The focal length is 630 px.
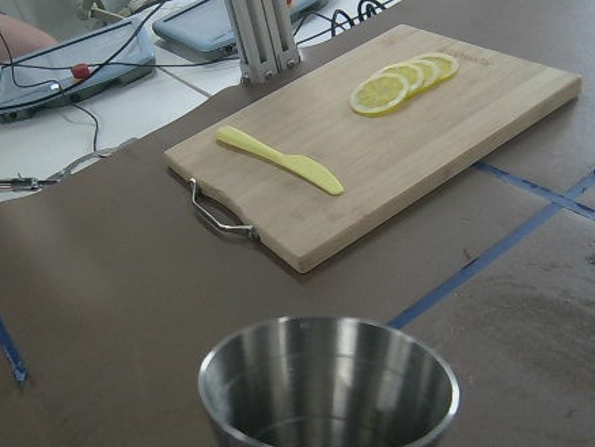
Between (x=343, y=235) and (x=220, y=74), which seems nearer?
(x=343, y=235)

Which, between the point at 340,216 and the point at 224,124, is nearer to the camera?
the point at 340,216

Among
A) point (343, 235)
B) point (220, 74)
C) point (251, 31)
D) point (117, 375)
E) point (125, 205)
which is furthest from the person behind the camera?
point (220, 74)

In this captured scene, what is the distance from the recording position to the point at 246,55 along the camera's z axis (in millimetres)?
714

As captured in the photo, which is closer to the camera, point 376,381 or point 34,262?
point 376,381

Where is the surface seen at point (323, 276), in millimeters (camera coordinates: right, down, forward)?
(20, 40, 479)

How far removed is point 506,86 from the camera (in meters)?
0.607

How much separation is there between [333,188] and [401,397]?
1.207ft

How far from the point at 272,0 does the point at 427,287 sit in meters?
0.398

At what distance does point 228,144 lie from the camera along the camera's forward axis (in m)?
0.620

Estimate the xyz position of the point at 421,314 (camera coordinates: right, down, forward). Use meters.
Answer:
(0.084, 0.062, 0.432)

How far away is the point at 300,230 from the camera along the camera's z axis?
0.500 meters

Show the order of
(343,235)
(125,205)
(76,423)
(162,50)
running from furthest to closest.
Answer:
(162,50)
(125,205)
(343,235)
(76,423)

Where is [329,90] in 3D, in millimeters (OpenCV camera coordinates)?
(33, -138, 667)

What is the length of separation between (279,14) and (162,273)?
0.348 meters

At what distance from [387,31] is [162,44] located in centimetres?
54.1

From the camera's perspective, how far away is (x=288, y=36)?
732 millimetres

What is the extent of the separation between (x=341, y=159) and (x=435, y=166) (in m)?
0.083

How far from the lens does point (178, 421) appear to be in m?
0.400

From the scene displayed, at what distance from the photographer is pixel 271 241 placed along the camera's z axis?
504 mm

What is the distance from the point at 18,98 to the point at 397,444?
105.1 cm

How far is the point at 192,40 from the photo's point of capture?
3.588 feet

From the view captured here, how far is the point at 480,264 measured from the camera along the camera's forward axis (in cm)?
45.9
